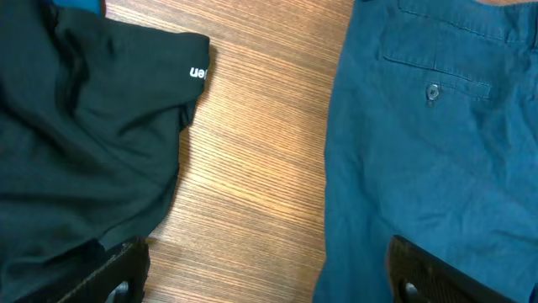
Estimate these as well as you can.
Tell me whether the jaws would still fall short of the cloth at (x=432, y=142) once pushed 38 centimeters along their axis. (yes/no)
No
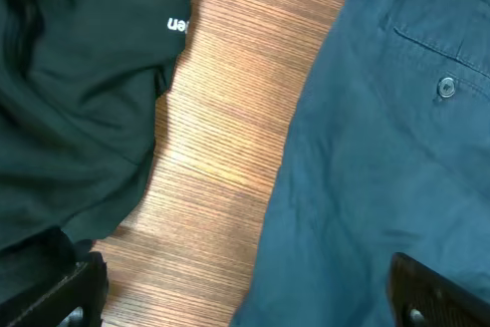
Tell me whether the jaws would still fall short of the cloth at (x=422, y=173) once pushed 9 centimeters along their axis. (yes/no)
Yes
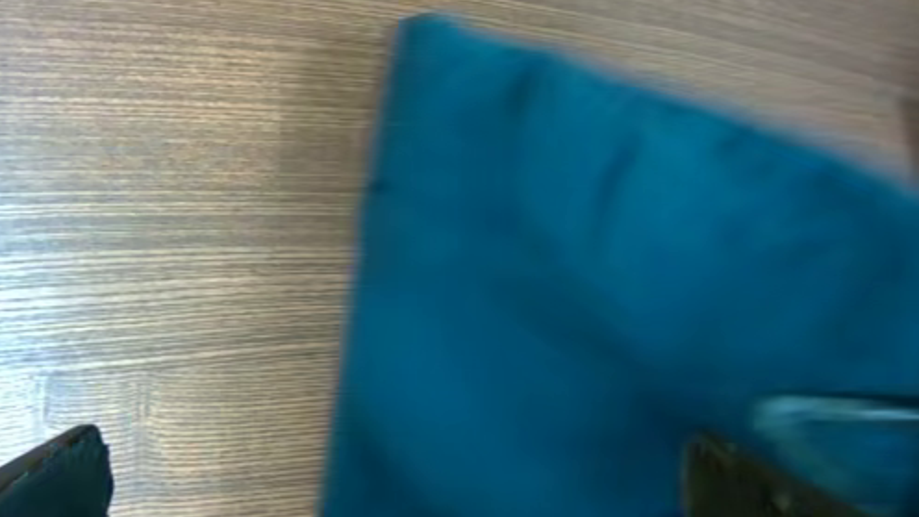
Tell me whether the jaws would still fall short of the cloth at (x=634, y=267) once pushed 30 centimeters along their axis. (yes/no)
No
